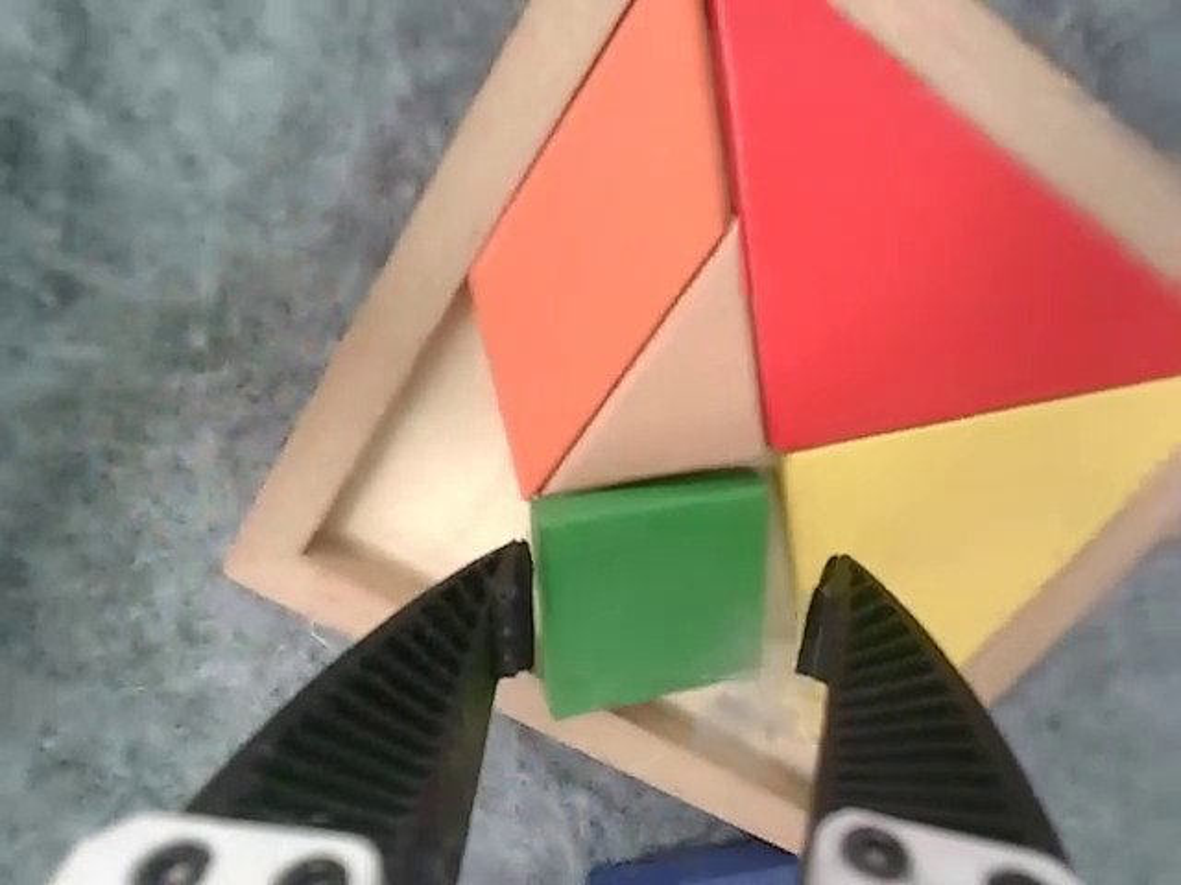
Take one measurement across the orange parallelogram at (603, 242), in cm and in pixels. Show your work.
Actual size ~ 2.6 cm
Edge pixels: (519, 191), (683, 291)
Size in the image = sqrt((683 - 519)**2 + (291 - 191)**2) = 192 px
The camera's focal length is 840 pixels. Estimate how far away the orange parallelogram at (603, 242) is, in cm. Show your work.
Distance = focal length * actual size / size in the image = 840 * 2.6 / 192 = 11.4 cm
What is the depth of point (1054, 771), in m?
0.16
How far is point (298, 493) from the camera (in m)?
0.13
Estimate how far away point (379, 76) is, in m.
0.11
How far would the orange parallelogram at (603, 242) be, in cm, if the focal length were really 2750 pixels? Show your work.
Distance = focal length * actual size / size in the image = 2750 * 2.6 / 192 = 37.2 cm
